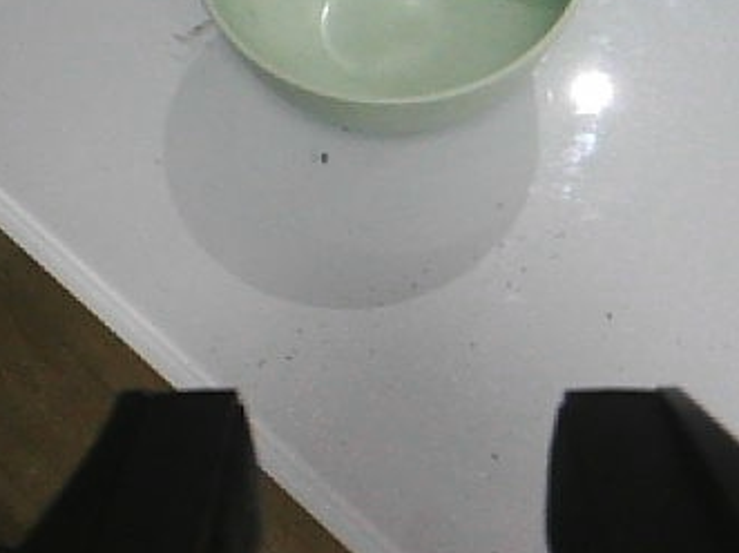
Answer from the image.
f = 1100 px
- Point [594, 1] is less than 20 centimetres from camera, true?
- No.
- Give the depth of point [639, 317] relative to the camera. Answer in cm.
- Point [639, 317] sits about 36.7 centimetres away.
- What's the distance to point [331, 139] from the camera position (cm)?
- About 39.3 centimetres from the camera.
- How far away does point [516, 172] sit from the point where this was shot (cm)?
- Around 38.7 centimetres.
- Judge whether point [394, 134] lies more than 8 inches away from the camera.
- Yes.
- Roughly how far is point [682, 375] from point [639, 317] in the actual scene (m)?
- 0.023 metres
